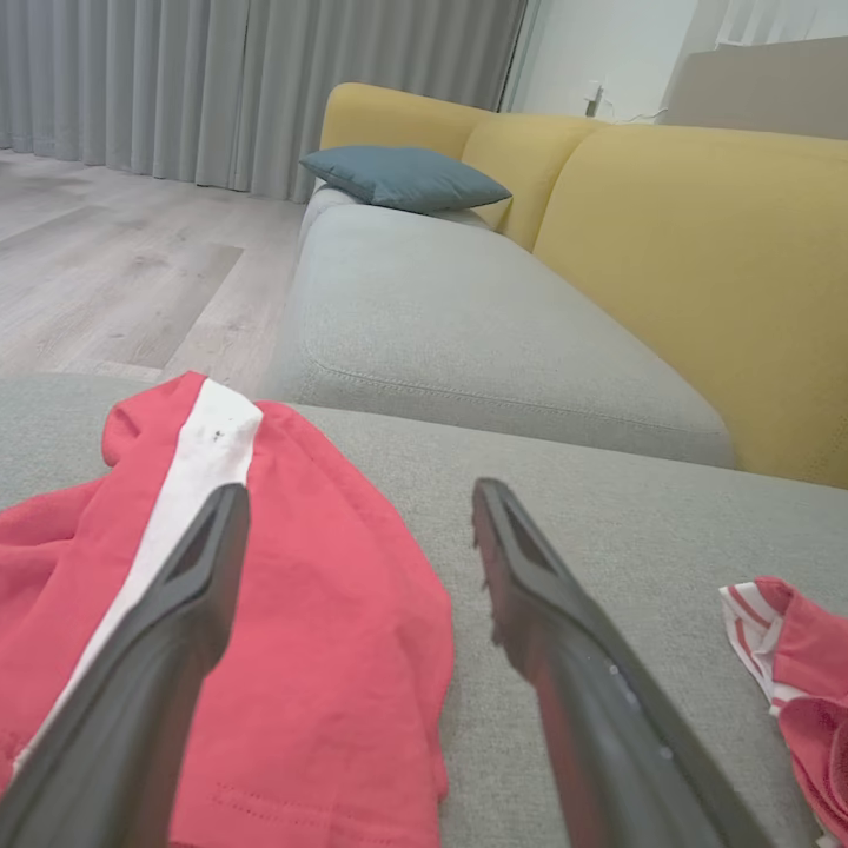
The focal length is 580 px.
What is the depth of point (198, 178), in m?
3.46
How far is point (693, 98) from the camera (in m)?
1.48
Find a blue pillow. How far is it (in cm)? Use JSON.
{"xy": [401, 178], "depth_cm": 158.3}
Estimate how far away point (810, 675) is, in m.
0.24
